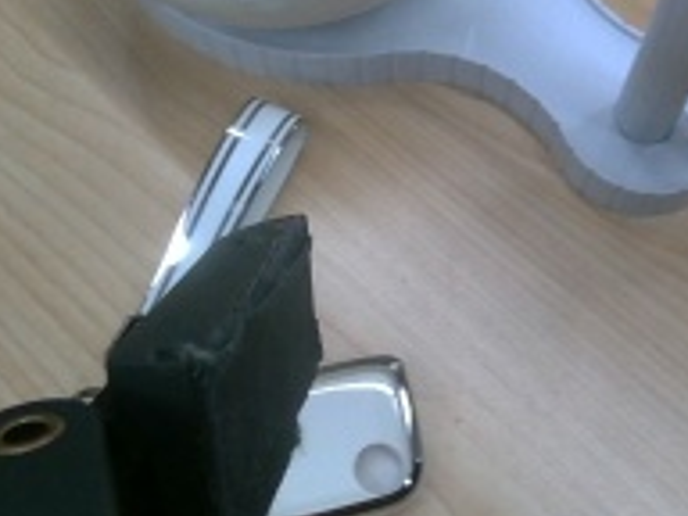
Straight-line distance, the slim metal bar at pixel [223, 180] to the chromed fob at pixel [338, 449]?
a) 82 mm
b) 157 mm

a

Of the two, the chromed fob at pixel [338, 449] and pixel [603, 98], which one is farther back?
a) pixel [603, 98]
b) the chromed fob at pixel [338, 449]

a

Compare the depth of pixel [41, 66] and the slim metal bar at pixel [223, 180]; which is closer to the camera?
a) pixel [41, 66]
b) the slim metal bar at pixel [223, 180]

b

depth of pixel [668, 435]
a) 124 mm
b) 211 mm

b

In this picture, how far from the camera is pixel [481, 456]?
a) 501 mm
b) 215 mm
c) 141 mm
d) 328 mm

b

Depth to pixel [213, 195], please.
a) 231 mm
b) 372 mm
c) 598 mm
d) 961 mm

a

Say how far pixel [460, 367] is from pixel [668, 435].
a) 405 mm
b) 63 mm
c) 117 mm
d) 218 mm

b

